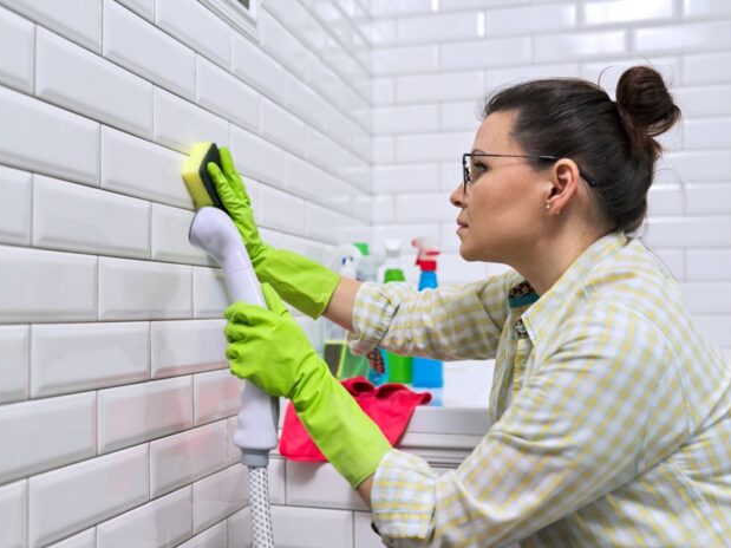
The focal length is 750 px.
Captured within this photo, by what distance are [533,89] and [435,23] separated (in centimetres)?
103

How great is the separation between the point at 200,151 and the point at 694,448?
756 millimetres

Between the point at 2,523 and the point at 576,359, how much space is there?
0.62m

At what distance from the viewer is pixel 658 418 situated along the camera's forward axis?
87cm

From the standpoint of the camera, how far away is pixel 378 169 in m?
2.08

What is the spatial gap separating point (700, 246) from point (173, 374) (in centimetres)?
138

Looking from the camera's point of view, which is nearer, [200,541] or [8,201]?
[8,201]

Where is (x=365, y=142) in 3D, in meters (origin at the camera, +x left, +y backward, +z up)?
(0.00, -2.01, 0.35)

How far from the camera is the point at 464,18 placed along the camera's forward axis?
2014 mm

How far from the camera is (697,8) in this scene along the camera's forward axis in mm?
1874

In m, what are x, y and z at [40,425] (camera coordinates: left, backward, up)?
(0.33, -0.77, -0.16)

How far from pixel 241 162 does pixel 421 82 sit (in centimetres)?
94

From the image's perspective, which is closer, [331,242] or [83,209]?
[83,209]

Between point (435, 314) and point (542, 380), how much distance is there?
444 mm

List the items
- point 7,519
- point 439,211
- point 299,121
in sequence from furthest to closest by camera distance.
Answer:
point 439,211 > point 299,121 > point 7,519

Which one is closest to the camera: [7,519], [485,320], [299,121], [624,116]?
[7,519]

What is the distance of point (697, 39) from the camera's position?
6.15ft

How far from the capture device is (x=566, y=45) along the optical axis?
6.40 ft

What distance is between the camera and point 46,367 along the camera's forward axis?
2.56ft

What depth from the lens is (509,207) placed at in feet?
3.50

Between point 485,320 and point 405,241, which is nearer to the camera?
point 485,320

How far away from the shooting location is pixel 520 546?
1087 millimetres

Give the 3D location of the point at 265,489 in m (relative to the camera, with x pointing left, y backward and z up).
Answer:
(0.12, -0.94, -0.27)
